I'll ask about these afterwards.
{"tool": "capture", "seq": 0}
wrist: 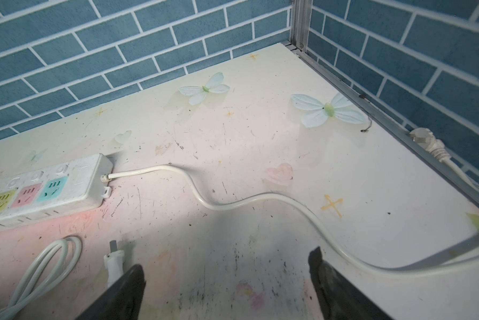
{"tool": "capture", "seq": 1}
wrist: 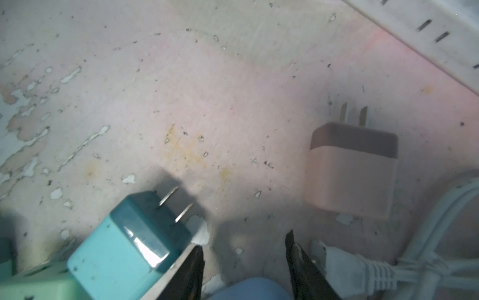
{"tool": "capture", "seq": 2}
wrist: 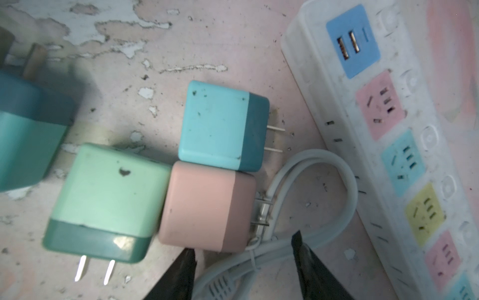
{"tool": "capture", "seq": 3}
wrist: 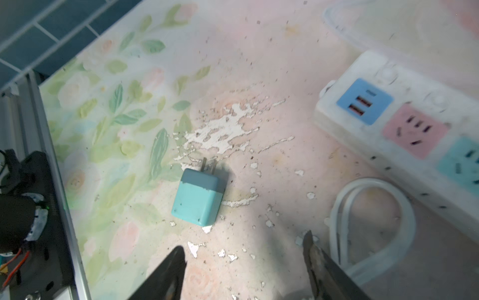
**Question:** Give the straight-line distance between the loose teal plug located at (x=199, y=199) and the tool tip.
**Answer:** 7.8 centimeters.

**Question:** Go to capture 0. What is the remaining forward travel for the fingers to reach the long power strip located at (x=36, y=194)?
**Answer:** 15.2 centimeters.

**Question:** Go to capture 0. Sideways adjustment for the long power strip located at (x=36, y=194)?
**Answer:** 27.7 centimeters to the left.

